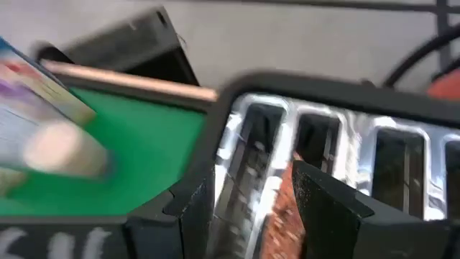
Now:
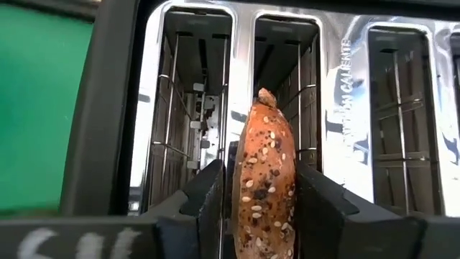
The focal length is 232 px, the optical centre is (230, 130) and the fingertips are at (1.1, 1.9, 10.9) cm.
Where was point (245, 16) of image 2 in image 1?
[294, 110]
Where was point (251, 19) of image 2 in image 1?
[297, 113]
